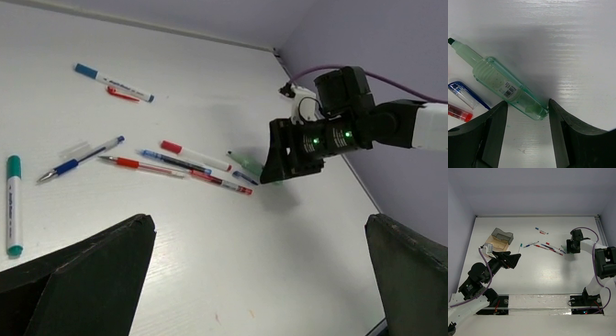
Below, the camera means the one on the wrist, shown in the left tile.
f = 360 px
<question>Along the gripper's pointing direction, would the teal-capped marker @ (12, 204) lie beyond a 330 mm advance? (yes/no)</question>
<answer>no</answer>
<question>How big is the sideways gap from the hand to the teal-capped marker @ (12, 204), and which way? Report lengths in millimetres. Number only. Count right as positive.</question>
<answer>-275</answer>
